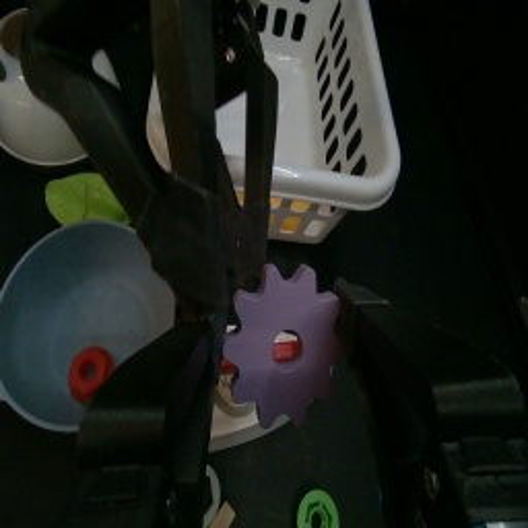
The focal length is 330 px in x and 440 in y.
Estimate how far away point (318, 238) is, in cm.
33.4
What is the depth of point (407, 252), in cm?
37.8
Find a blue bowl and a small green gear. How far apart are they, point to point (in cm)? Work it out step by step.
Blue bowl: at (83, 310), depth ≈ 27.0 cm
Small green gear: at (312, 508), depth ≈ 25.0 cm
Gap across the image ≈ 22.1 cm
Depth gap = 27.0 - 25.0 = 2.0 cm
Total distance = sqrt(gap across the image^2 + depth gap^2) = sqrt(22.1^2 + 2.0^2) = 22.2 cm
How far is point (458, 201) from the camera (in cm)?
43.2
